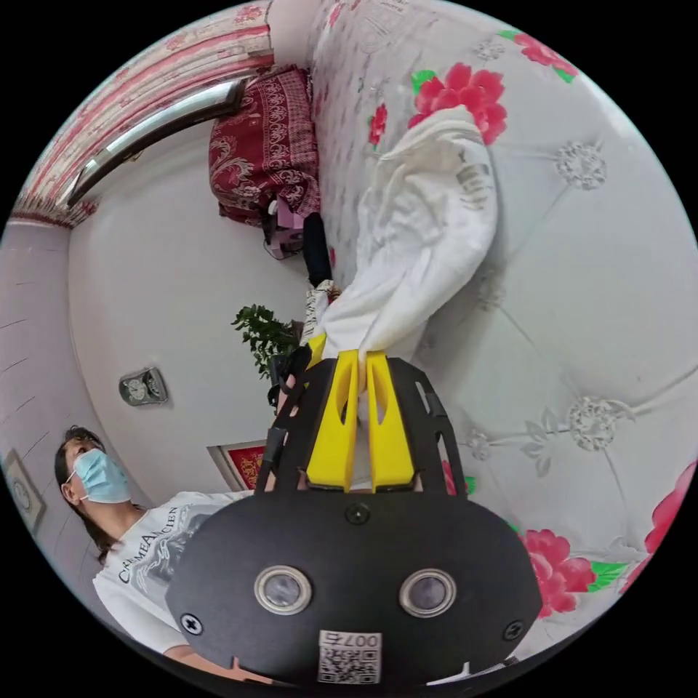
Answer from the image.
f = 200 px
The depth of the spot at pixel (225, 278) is 1300 mm.
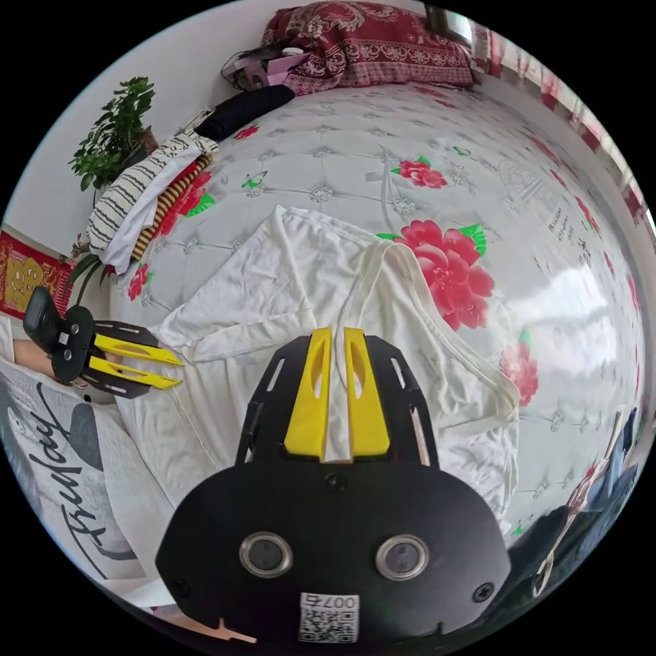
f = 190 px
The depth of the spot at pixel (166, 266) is 282 mm.
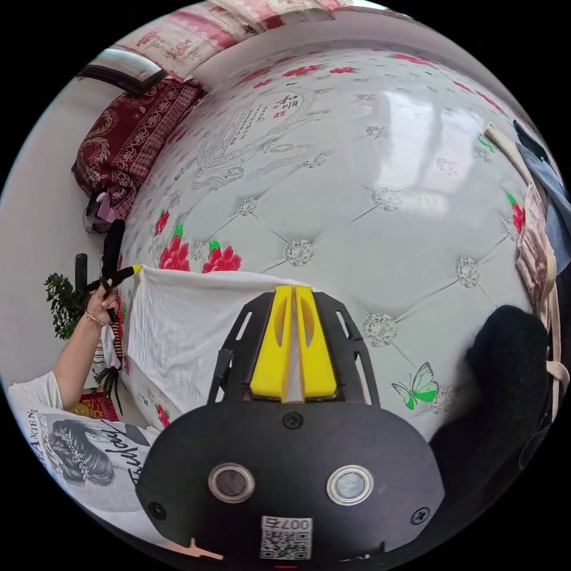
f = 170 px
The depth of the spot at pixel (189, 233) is 316 mm.
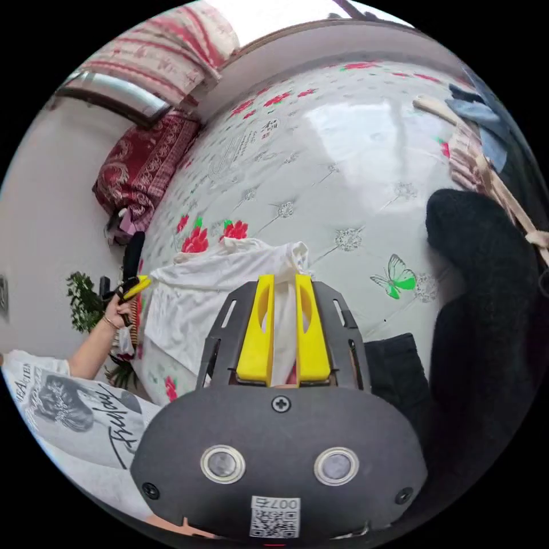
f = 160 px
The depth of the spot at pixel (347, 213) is 215 mm.
